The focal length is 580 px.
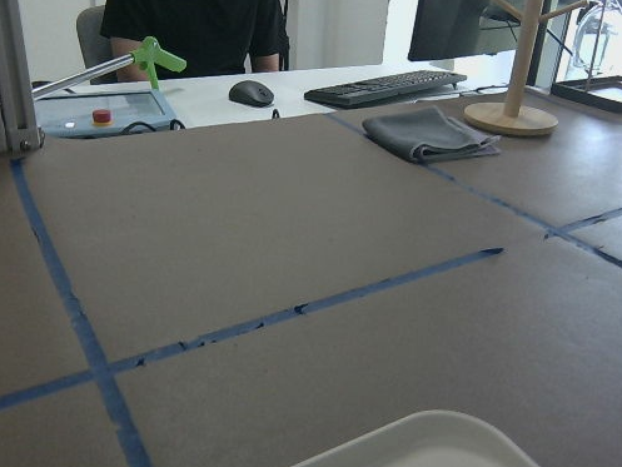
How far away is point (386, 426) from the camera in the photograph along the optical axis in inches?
11.11

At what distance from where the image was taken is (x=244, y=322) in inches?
14.78

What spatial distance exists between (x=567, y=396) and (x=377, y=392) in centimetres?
10.9

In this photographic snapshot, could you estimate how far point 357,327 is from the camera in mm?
378

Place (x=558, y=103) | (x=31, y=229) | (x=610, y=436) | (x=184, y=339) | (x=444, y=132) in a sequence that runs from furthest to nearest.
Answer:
1. (x=558, y=103)
2. (x=444, y=132)
3. (x=31, y=229)
4. (x=184, y=339)
5. (x=610, y=436)

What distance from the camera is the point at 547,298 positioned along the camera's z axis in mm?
420

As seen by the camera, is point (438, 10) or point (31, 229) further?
point (438, 10)

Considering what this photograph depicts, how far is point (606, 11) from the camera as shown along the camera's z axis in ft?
3.393

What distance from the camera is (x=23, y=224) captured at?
47.8cm

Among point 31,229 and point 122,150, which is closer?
point 31,229

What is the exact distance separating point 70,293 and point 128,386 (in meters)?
0.107

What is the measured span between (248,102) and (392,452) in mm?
1046

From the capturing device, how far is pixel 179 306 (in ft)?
1.276

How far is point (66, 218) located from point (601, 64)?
0.979 m

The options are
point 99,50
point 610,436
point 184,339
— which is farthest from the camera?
point 99,50

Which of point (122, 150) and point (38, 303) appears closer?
point (38, 303)

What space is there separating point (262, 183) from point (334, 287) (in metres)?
0.199

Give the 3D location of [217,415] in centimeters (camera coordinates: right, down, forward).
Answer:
(-4.9, 9.4, 30.4)

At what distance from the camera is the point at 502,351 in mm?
363

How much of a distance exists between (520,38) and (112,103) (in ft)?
2.339

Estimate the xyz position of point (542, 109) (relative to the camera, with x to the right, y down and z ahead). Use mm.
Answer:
(369, -198, 922)

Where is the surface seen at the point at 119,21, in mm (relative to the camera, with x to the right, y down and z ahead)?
(-500, -553, 1521)

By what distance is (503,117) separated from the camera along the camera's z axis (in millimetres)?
811
